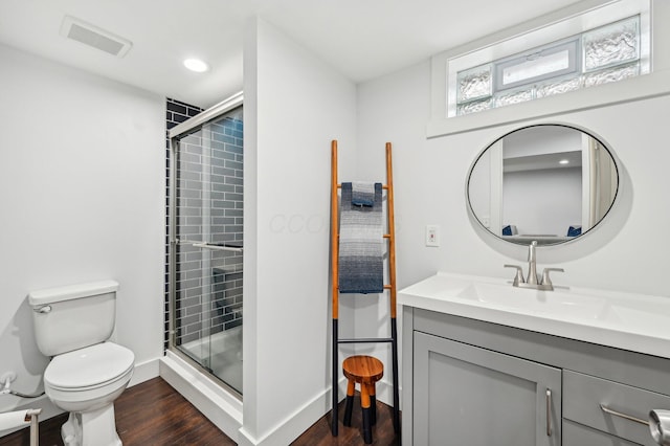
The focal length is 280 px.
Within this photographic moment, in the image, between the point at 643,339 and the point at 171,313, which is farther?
the point at 171,313

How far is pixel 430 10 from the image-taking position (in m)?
1.36

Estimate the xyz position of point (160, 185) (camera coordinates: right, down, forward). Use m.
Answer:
(-1.38, -0.29, 2.24)

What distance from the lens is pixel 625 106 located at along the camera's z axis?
1212mm

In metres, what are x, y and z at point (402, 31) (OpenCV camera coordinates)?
(0.36, -1.02, 1.51)

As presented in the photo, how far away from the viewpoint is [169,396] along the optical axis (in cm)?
196

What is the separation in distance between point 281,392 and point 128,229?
1.59 metres

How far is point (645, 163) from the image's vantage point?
1179mm

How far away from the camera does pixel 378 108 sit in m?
1.97

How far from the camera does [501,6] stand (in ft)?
4.36

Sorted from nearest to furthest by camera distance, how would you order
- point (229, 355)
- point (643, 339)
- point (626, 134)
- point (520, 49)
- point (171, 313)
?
point (643, 339), point (626, 134), point (520, 49), point (229, 355), point (171, 313)

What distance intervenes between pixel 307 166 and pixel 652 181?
155 cm

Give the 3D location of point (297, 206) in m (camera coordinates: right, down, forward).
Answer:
(-0.21, -0.09, 1.61)

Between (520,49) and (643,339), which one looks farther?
(520,49)

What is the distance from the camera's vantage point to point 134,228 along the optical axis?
2104 millimetres

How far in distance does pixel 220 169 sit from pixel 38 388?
171 centimetres

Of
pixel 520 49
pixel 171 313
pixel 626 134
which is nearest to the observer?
pixel 626 134

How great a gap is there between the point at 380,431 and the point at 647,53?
2238mm

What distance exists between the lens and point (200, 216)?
2.14 meters

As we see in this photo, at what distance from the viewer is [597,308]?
3.80 feet

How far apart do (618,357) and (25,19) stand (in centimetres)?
279

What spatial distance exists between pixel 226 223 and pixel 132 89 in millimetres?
1217
